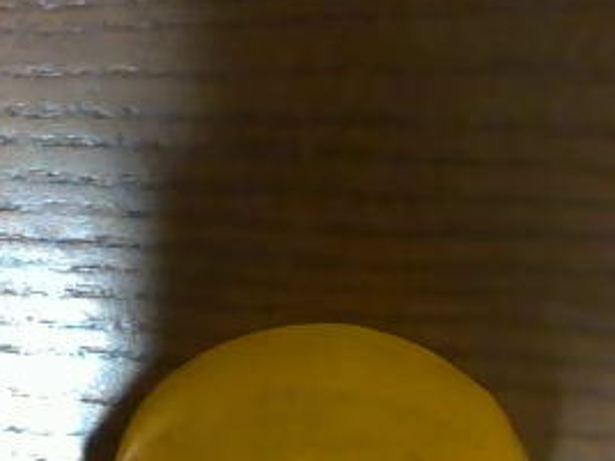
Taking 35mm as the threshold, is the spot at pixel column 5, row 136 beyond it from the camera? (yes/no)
Yes.
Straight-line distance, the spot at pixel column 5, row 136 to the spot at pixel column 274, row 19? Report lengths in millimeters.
Around 34mm.
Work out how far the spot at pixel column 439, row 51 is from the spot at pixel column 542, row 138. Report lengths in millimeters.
Around 14mm.
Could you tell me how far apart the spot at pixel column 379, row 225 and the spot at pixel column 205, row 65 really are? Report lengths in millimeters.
Around 26mm.
